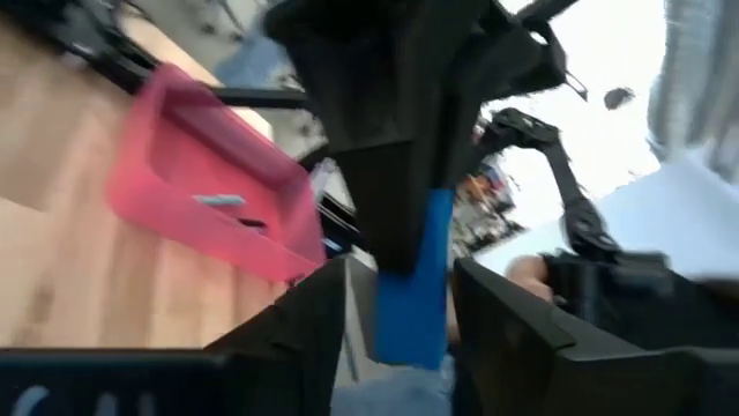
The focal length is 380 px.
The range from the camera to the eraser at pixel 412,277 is 0.11 m.
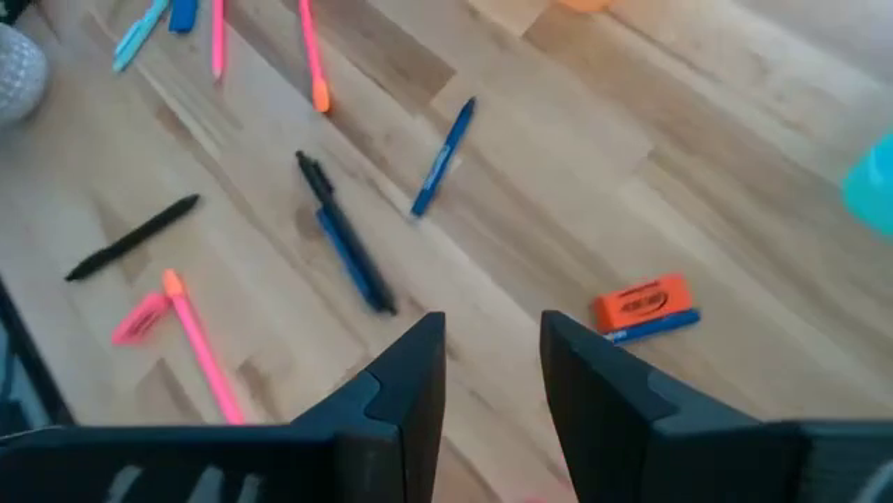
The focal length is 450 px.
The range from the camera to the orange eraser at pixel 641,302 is 0.25 m.
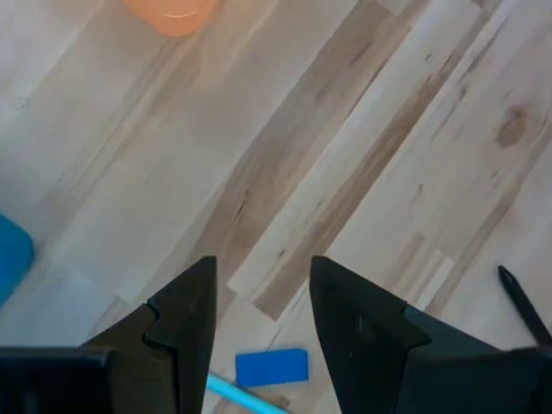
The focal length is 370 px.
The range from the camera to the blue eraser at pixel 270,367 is 0.26 m.
